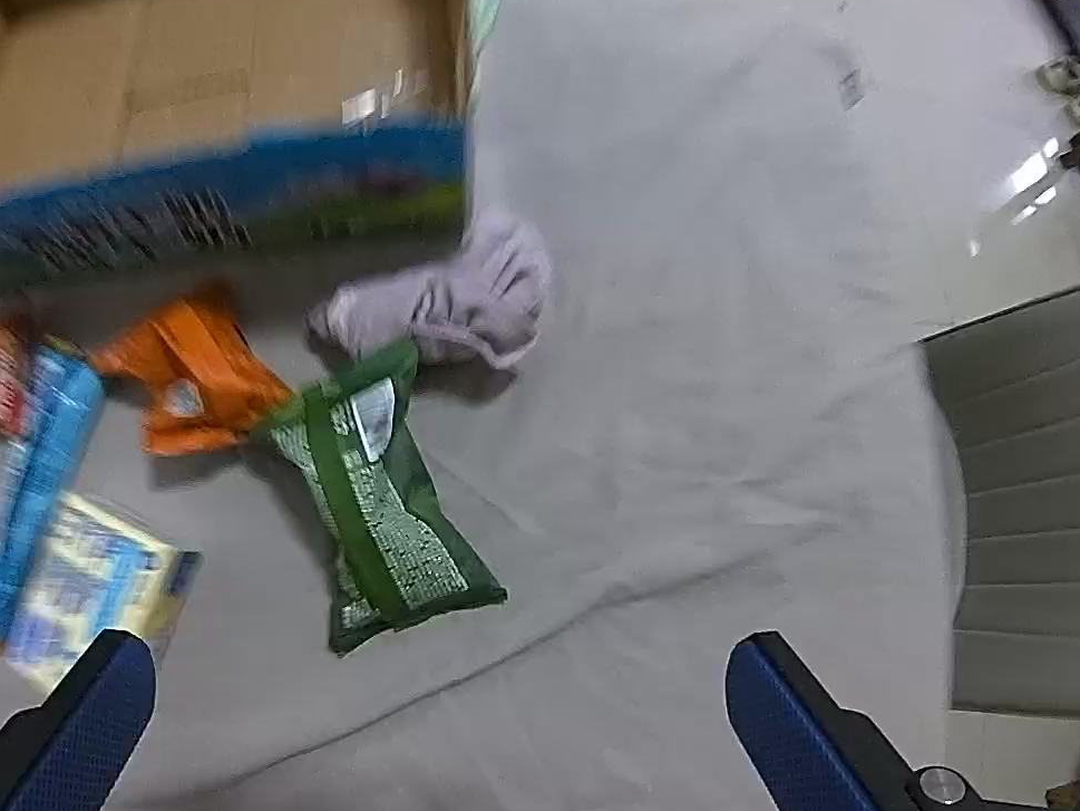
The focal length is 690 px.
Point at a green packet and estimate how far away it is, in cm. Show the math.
Location: (383, 502)
Endpoints: (327, 377), (419, 624)
Size in the image = sqrt((419 - 327)**2 + (624 - 377)**2) = 264 px
Physical size ~ 10.9 cm
Depth = focal length * physical size / size in the image = 690 * 10.9 / 264 = 28.5 cm
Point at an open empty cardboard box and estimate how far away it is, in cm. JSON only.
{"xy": [187, 51], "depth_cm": 35.1}
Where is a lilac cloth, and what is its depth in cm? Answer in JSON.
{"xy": [456, 302], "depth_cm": 28.0}
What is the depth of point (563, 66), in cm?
34.6
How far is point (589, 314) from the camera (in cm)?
31.8
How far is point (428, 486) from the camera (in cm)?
29.5
